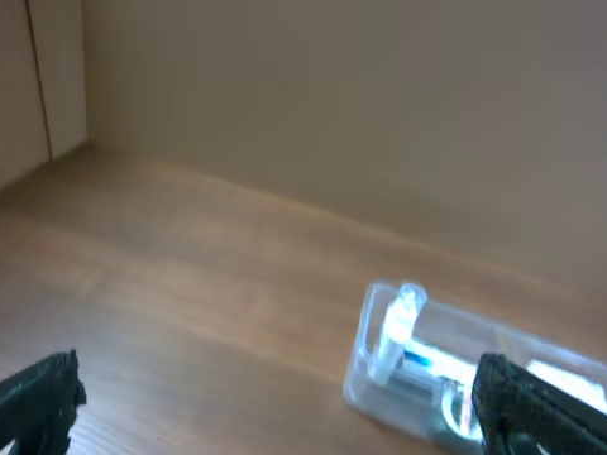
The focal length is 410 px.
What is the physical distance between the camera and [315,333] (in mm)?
563

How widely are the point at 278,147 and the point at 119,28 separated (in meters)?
0.349

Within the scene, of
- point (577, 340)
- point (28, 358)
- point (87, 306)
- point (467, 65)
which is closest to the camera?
point (28, 358)

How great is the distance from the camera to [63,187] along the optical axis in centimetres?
69.7

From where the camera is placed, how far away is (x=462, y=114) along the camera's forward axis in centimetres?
66.2

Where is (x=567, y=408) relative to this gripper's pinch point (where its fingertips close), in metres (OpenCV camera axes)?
(0.050, -0.004, -0.025)

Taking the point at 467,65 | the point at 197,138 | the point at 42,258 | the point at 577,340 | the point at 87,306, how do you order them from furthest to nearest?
the point at 197,138 → the point at 577,340 → the point at 467,65 → the point at 42,258 → the point at 87,306

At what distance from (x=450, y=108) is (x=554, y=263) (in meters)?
0.363

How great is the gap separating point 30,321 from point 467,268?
2.273 feet

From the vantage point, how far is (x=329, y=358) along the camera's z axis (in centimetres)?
53.5

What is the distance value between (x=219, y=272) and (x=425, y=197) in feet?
1.295

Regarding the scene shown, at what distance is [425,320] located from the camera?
53.6cm

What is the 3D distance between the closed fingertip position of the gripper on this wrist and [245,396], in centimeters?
40.7

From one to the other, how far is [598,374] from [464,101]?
409 mm

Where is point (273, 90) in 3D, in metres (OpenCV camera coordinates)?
(-0.052, -0.236, 0.705)

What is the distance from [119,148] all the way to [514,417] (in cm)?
89.5

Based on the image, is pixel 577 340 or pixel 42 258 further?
pixel 577 340

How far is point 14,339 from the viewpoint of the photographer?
45.0cm

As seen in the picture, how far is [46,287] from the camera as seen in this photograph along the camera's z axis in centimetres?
51.8

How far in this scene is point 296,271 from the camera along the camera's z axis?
0.658 metres

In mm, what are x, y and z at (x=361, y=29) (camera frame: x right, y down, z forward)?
(86, -298, 622)

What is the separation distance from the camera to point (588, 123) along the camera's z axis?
63.1 cm

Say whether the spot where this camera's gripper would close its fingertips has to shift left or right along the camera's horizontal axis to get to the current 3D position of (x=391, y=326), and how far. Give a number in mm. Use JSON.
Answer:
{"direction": "right", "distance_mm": 104}

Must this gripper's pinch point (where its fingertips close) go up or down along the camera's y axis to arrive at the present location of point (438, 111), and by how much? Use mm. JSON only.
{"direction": "up", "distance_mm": 218}

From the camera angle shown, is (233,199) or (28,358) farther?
(233,199)

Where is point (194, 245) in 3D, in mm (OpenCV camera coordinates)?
(-176, 29, 651)

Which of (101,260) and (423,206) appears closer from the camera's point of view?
(101,260)
